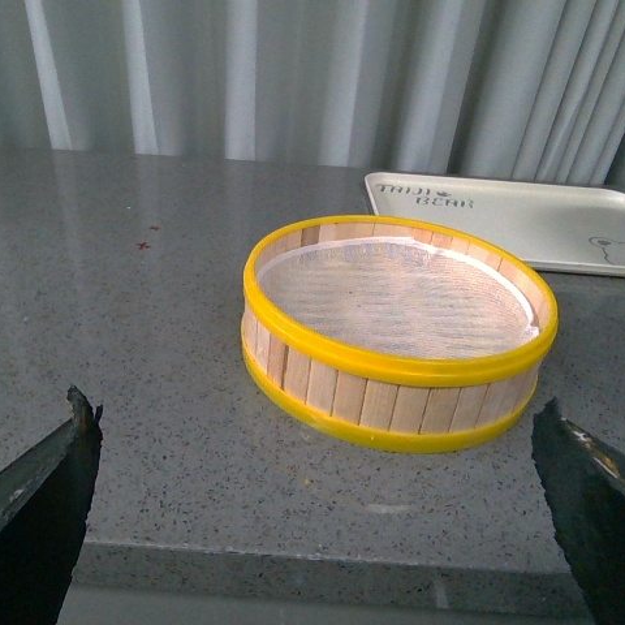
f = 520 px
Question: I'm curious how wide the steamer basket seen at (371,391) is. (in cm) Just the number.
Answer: 18.3

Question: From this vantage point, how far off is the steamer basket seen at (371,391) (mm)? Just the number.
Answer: 296

